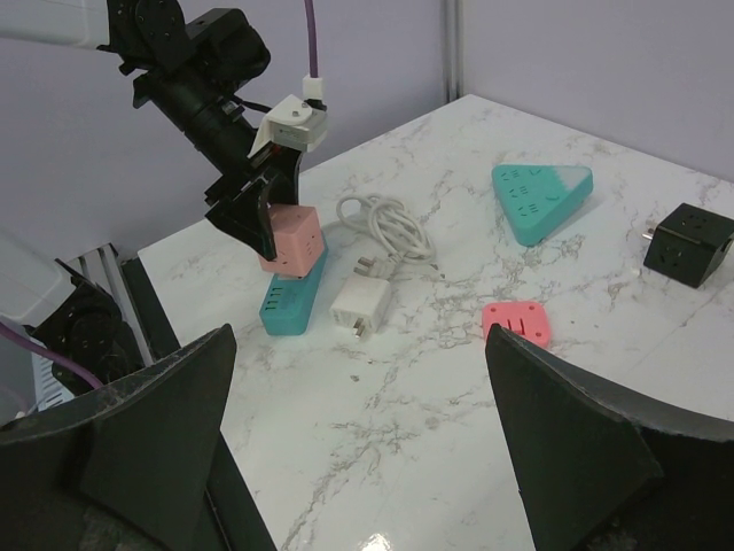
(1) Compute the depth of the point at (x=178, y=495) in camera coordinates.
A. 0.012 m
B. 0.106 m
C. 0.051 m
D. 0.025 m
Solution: B
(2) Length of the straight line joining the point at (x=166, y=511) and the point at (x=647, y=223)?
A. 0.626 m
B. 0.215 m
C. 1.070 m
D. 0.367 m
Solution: A
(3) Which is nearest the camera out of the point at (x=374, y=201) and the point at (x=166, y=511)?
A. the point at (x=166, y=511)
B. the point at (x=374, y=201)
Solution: A
